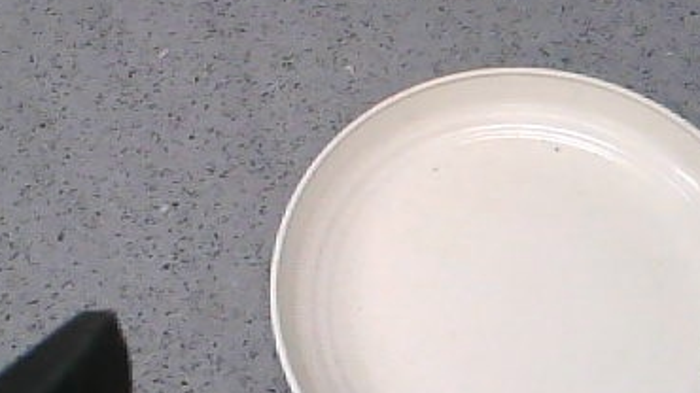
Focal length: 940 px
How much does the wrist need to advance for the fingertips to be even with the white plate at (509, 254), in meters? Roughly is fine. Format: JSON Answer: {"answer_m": 0.23}
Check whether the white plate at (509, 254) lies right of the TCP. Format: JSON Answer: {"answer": true}
